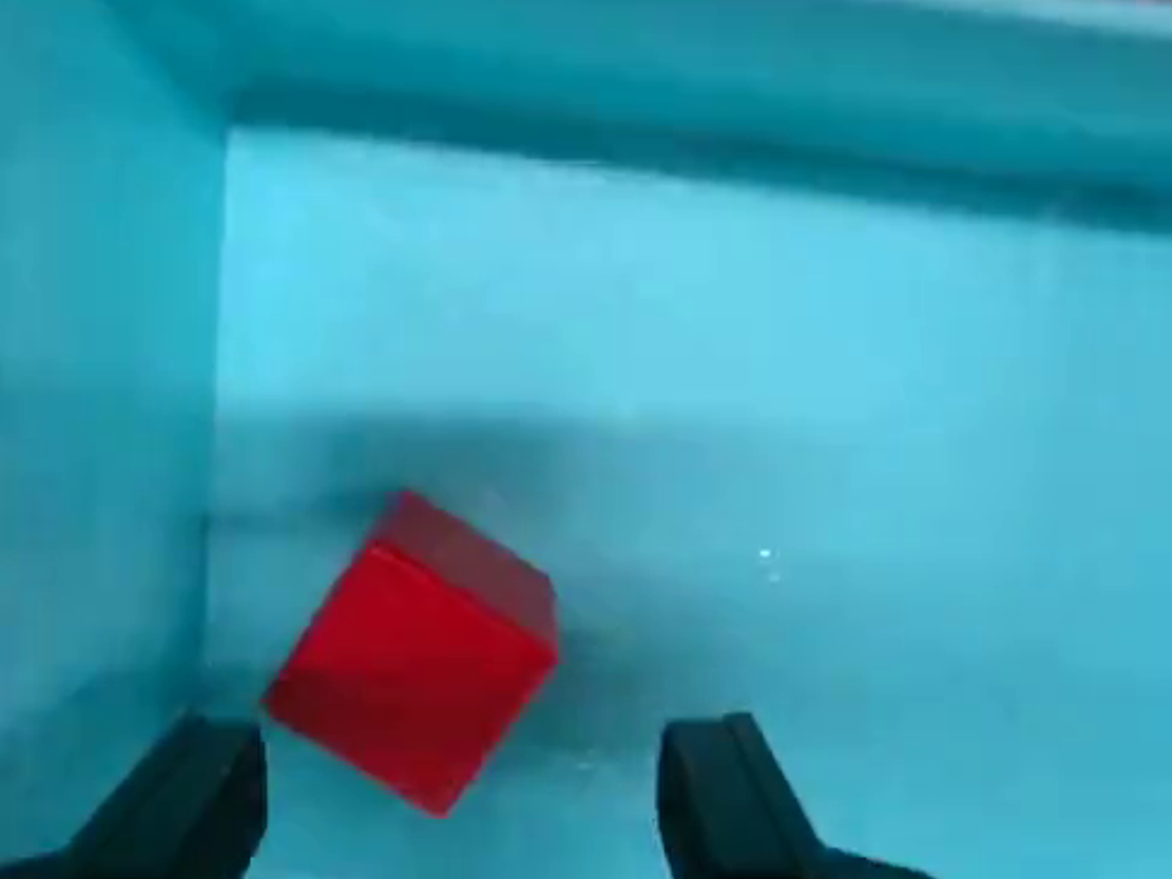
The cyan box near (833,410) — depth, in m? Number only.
0.24
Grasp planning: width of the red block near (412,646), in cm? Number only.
5
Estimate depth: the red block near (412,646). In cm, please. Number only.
20
